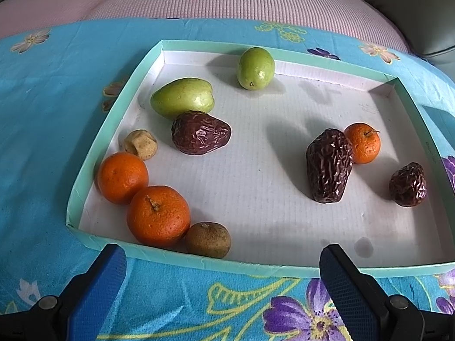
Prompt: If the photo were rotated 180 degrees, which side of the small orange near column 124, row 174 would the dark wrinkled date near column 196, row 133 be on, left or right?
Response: left

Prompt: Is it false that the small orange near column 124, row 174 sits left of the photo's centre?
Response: no

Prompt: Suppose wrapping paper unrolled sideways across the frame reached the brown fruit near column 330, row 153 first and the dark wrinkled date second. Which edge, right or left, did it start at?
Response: right

